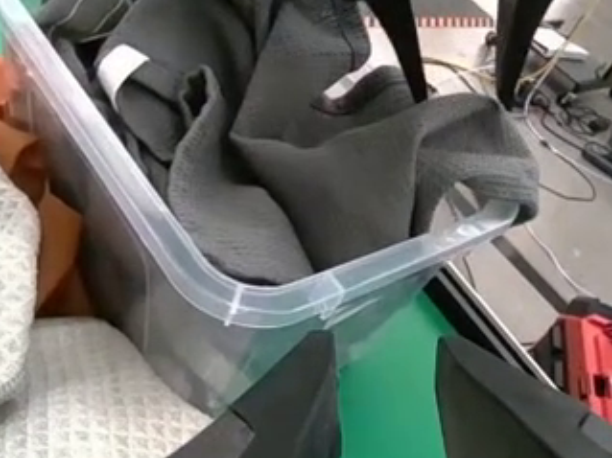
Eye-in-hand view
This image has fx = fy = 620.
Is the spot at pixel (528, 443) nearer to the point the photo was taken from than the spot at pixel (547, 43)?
yes
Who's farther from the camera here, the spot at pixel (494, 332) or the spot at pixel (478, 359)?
spot at pixel (494, 332)
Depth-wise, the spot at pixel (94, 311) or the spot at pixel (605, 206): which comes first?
spot at pixel (94, 311)
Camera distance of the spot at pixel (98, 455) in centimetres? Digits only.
23.8
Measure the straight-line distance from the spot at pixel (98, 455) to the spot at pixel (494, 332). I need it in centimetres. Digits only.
28.4
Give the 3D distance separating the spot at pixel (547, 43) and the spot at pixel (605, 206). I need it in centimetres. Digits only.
97.8
